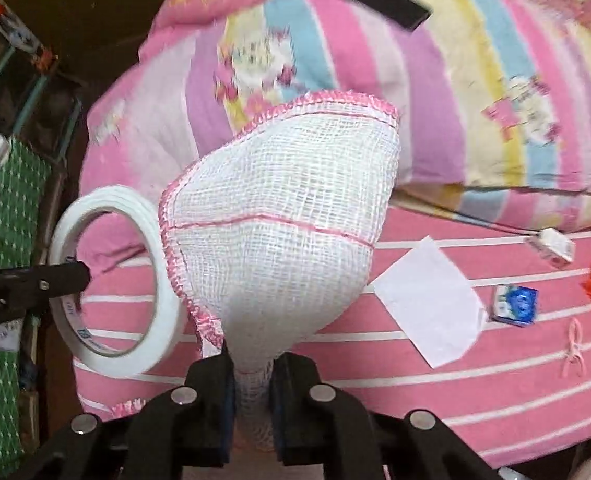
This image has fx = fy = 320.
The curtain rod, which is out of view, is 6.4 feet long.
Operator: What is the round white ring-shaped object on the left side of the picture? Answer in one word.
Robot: Tape
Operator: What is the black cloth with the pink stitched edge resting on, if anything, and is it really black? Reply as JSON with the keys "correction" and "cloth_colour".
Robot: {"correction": "The cloth with the pink stitched edge is not black and is held up in the gripper.", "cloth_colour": "white"}
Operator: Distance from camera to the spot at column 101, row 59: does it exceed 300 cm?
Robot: No
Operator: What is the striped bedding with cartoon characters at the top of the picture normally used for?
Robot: It is normally used to keep someone warm or comfortable in bed.
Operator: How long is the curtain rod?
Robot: 6.4 feet long
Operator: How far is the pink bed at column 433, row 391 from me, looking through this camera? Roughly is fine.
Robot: 38 cm
